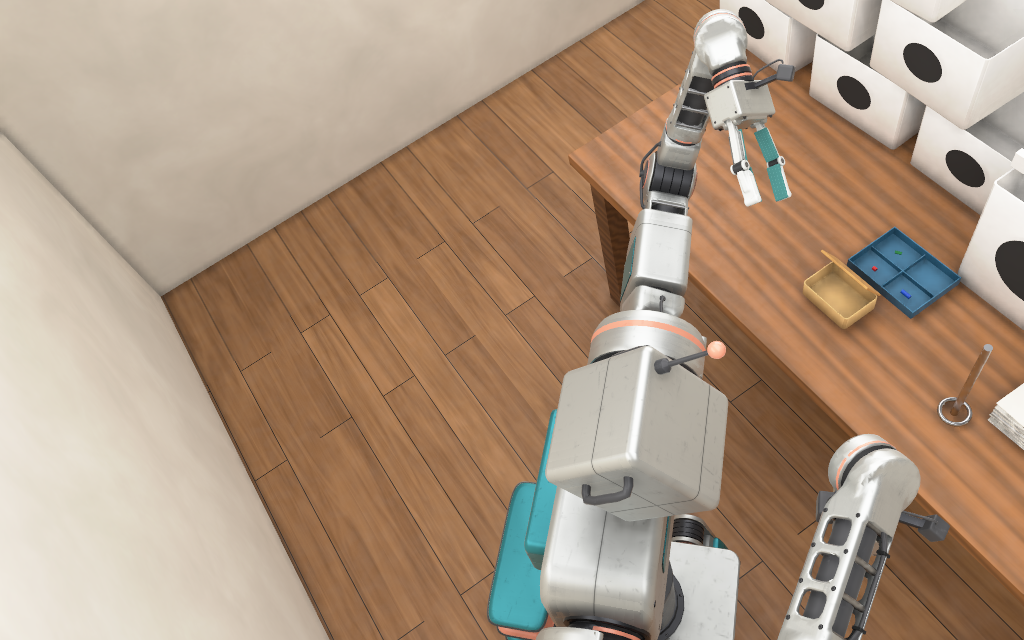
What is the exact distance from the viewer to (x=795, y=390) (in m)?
2.744

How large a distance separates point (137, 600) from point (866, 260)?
174.4cm

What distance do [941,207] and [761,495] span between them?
0.976 m

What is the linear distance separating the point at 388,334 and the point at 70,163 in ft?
3.983

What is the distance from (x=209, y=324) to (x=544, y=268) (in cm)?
132.7

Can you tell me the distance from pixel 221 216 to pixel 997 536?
282.0cm

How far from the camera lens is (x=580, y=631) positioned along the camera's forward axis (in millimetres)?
1214

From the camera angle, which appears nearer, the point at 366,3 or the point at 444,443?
the point at 444,443

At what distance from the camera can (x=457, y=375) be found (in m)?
3.020

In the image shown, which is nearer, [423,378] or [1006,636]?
[1006,636]

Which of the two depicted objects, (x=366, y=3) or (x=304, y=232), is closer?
(x=366, y=3)

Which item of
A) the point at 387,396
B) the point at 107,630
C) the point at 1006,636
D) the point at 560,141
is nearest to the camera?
the point at 107,630

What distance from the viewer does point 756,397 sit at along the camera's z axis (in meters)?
2.758

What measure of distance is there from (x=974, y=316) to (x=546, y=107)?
209.7 cm

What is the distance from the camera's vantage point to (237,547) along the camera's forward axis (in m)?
2.306

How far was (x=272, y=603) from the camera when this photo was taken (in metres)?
2.287

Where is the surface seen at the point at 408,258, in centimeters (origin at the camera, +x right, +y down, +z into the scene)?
(-40.1, -23.8, 334.4)

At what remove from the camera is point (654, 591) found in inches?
48.25

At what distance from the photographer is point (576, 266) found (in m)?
3.168

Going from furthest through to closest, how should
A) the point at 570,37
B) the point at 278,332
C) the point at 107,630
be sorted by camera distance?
the point at 570,37
the point at 278,332
the point at 107,630

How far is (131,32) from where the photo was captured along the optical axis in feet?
8.942

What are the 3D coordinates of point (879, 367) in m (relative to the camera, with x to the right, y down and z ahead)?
(0.827, 0.107, 1.943)

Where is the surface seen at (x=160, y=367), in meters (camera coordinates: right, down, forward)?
(-1.120, 0.151, 2.750)
